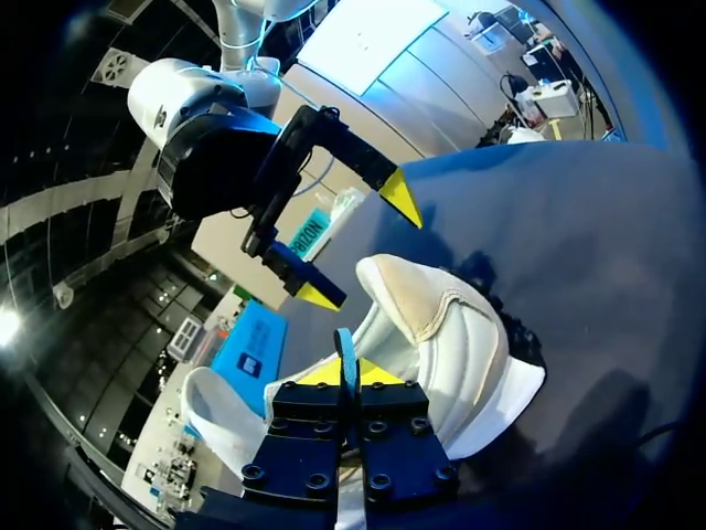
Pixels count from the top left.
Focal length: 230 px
<question>What distance separates the spot at column 330, row 182 from the spot at column 301, row 419 (metres)? Roughly is fine.</question>
<answer>approximately 2.12 metres</answer>
<question>Are the camera and the spot at column 296, row 342 separated by more than 0.2 metres? Write 1 for yes and 0 for no.</question>
<answer>1</answer>
<question>Is the spot at column 330, row 182 further back in the scene than the spot at column 301, row 419? Write 1 for yes and 0 for no.</question>
<answer>1</answer>
<question>Estimate the true distance between the spot at column 464, row 197 and the spot at column 296, row 342. Measure in metres. Roughly is fine.</question>
<answer>approximately 0.47 metres</answer>
<question>Which of the two, the spot at column 277, row 192 or the spot at column 464, row 197, is further from the camera?</question>
<answer>the spot at column 464, row 197</answer>
